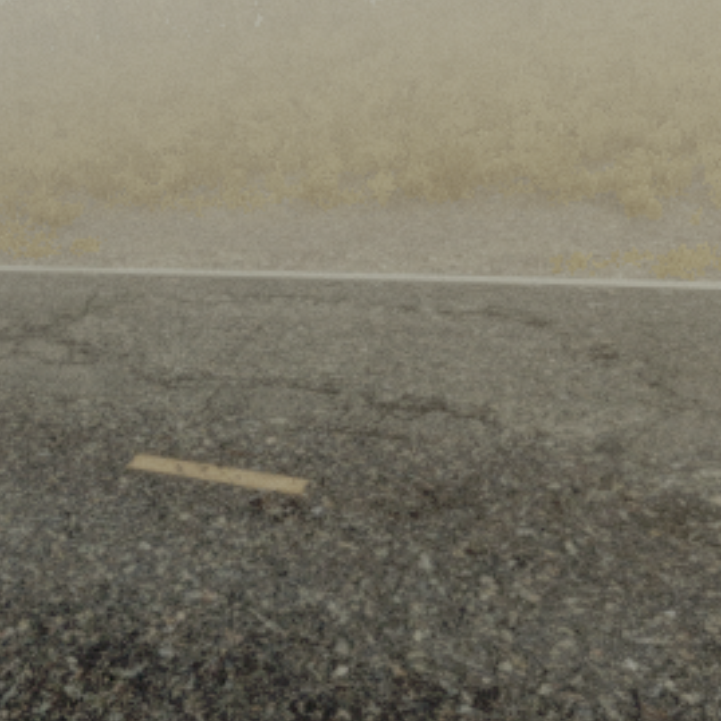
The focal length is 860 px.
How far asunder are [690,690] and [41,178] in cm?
1311

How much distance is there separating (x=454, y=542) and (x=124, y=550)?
2453 mm

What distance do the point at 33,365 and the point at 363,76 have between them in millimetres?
9490

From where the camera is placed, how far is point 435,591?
5.73 meters

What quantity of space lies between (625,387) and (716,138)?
599cm

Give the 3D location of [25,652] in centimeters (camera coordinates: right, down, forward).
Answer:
(-235, 204, 564)

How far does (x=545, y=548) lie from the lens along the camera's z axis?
5950 millimetres

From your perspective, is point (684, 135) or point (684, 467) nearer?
point (684, 467)

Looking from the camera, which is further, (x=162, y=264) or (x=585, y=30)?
(x=585, y=30)

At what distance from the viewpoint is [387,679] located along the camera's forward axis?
5210 millimetres

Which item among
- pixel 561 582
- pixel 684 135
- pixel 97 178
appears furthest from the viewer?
pixel 97 178

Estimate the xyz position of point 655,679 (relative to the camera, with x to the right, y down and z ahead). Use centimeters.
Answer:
(158, 177, 507)

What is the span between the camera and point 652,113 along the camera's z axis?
12913 millimetres

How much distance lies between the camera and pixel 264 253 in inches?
437

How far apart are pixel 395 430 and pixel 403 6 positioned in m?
16.4

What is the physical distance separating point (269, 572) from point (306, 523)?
52 cm

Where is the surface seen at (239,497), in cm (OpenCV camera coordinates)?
(-99, 108, 671)

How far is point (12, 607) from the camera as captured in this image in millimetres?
5995

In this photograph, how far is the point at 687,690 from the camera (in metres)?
5.00

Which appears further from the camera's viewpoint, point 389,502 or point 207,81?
point 207,81

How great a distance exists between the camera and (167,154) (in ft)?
49.5

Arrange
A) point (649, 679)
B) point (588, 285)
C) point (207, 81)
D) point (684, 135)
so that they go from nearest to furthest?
point (649, 679) < point (588, 285) < point (684, 135) < point (207, 81)

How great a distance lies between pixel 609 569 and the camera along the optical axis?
18.9 ft
